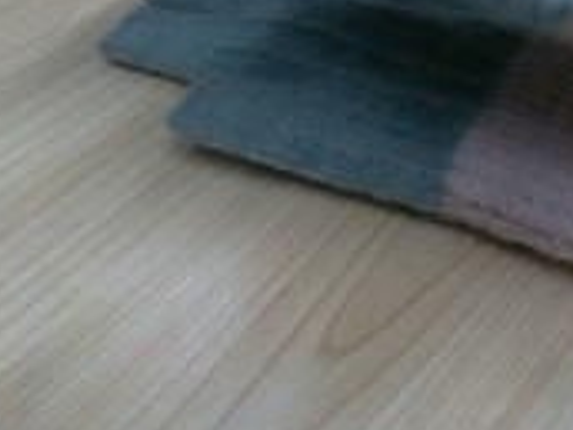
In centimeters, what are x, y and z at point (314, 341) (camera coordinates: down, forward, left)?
(2.5, 14.0, -0.5)

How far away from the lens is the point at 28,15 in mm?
221

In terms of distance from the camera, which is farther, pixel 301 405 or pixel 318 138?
pixel 318 138

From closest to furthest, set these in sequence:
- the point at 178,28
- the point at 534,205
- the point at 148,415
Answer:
the point at 148,415
the point at 534,205
the point at 178,28

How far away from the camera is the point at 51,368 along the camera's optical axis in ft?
0.439

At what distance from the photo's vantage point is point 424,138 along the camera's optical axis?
0.539 feet

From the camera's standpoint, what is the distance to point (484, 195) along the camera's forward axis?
0.154 meters

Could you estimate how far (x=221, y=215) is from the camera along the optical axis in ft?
0.538

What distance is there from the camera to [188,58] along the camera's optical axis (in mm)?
193

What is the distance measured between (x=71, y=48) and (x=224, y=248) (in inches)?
3.53

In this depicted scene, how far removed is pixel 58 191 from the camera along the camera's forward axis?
6.59 inches

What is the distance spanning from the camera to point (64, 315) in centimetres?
14.3

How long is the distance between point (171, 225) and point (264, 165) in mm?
29

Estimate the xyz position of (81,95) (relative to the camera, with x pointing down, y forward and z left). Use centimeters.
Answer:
(-3.2, 19.4, 5.5)

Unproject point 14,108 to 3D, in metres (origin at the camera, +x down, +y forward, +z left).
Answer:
(-0.028, 0.189, 0.071)

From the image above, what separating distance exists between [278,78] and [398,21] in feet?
0.122

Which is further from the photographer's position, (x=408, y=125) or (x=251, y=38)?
(x=251, y=38)

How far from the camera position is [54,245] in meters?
0.156

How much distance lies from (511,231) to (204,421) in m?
0.075

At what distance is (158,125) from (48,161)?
0.029 m

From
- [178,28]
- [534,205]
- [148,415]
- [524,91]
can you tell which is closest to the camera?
[148,415]

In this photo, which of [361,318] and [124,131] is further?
[124,131]

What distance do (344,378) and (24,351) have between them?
0.202 ft
